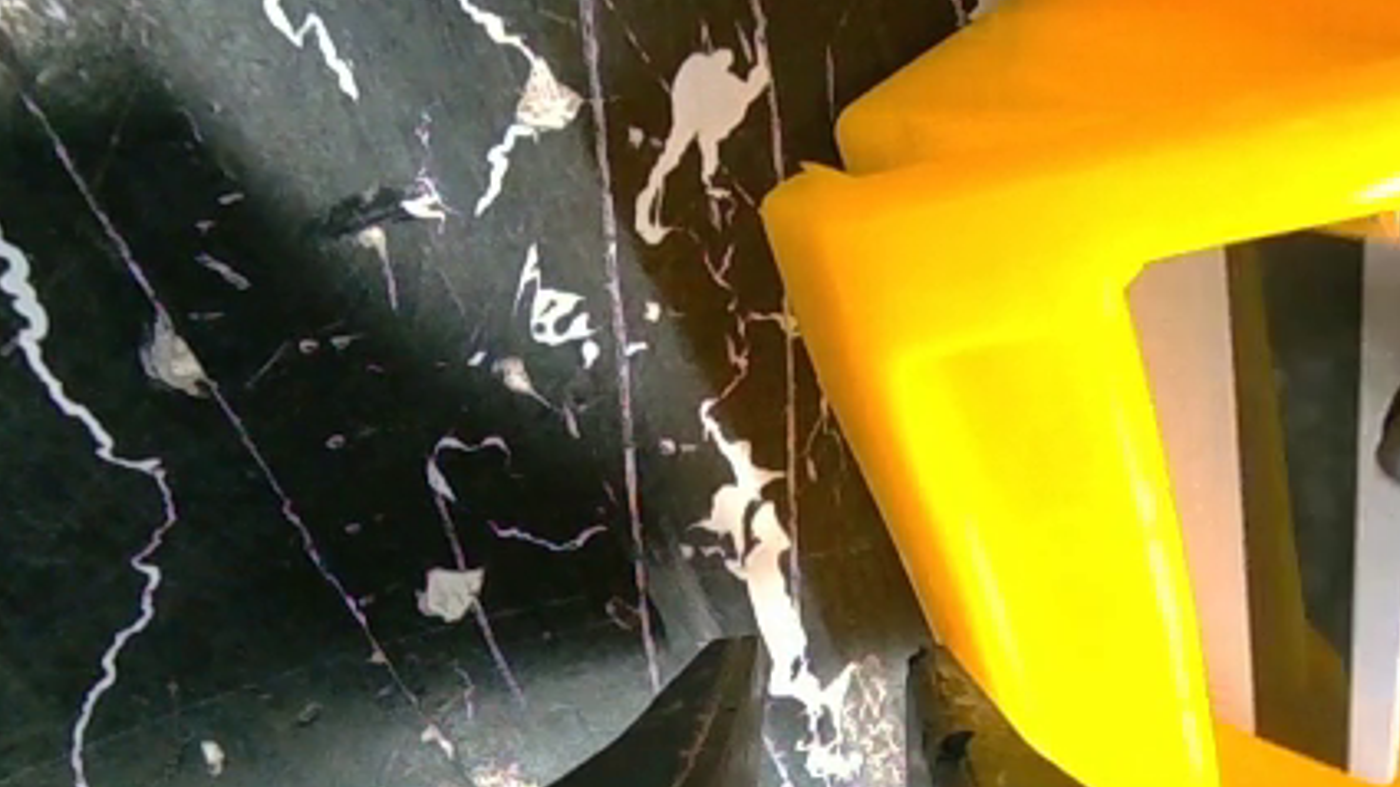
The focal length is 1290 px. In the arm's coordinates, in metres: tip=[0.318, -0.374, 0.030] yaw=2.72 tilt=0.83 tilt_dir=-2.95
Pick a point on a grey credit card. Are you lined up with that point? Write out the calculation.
Grey credit card: pixel (1283, 340)
Spot straight below the gripper: (748, 616)
Error right in the picture ≈ 0.027 m
Error up in the picture ≈ 0.043 m
Picture right, in the arm's axes = (cos(yaw), sin(yaw)) = (cos(2.72), sin(2.72)) = (-0.912, 0.409)
Picture up, in the arm's axes = (-sin(yaw), cos(yaw)) = (-0.409, -0.912)
Move = error right × picture right + error up × picture up = 0.027 × (-0.912, 0.409) + 0.043 × (-0.409, -0.912) = (-0.042, -0.028) m
New position = tip + move = (0.318, -0.374) + (-0.042, -0.028) = (0.276, -0.402) m
Distance to move = √((-0.042)² + (-0.028)²) = 0.050 m
Lined up (within 0.02 m)? 0.050 ≥ 0.02, so no
